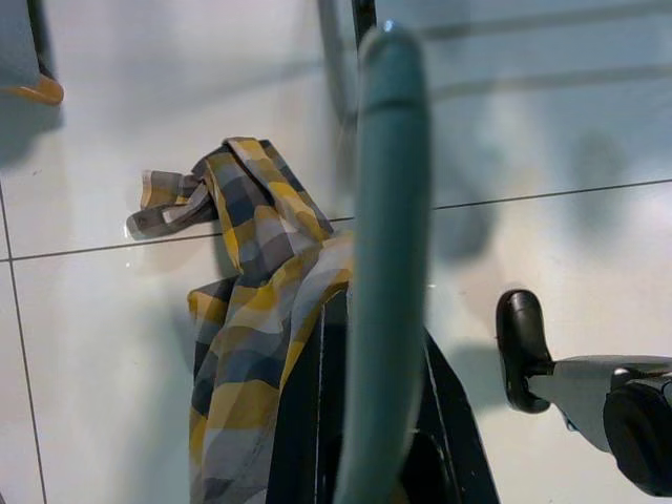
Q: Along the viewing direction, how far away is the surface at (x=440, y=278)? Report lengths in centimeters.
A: 67.9 cm
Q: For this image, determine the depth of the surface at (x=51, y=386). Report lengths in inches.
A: 26.5 in
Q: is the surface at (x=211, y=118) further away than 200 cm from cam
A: no
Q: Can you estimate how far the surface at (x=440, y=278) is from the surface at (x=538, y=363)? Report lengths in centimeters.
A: 19.1 cm
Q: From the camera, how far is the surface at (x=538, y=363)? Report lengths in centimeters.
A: 63.7 cm
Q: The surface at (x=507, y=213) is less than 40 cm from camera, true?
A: no
